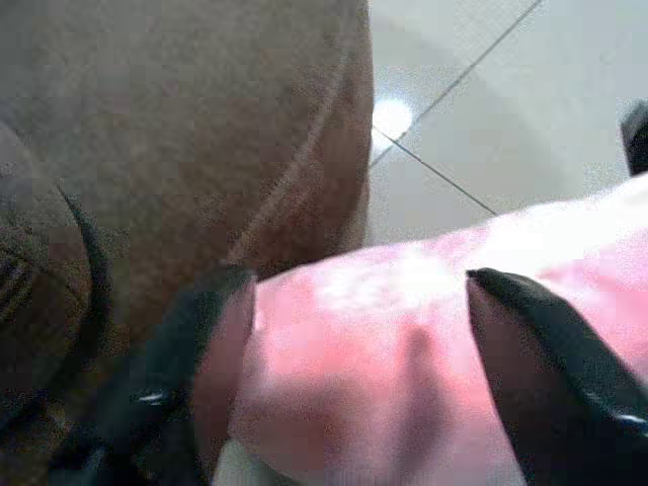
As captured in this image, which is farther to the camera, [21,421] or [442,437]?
[21,421]

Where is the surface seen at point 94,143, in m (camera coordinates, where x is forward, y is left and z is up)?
(0.179, 0.101, 0.043)

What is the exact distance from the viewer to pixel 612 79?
557mm

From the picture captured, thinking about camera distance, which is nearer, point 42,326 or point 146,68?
point 42,326

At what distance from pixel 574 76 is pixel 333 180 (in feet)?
1.720

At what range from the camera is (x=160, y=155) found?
180mm

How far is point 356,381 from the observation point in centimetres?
13.6

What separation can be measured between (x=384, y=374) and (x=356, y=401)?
0.013 metres

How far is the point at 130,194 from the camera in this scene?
176 millimetres

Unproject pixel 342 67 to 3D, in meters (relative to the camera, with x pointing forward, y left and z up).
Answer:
(0.217, -0.009, 0.092)

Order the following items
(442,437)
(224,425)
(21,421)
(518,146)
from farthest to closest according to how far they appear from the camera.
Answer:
(518,146) → (21,421) → (442,437) → (224,425)

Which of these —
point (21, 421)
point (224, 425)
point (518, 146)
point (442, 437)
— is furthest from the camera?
point (518, 146)

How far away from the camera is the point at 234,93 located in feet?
0.624

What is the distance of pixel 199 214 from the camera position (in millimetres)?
182

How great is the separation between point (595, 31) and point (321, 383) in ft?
2.273

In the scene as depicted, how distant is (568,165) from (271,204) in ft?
1.559

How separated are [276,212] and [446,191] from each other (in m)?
0.392

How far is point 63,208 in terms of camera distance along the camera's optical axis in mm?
166

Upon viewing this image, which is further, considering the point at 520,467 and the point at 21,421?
the point at 21,421

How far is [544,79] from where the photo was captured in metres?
0.579

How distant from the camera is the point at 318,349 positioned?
142 millimetres

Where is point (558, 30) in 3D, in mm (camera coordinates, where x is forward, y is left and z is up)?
(605, -342, 313)

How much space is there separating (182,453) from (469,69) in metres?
0.664
